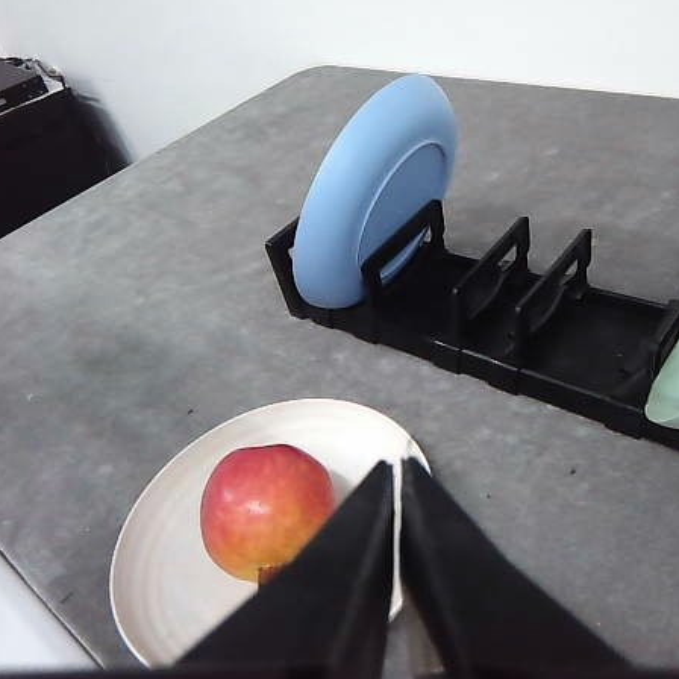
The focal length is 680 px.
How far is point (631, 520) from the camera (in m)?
0.404
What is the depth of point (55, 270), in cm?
77.1
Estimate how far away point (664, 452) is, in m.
0.435
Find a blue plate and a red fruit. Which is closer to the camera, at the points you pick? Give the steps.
Blue plate: at (387, 164), depth: about 48.0 cm
Red fruit: at (269, 494), depth: about 37.6 cm
Compare the depths: 37.6 < 48.0
Closer to the camera: red fruit
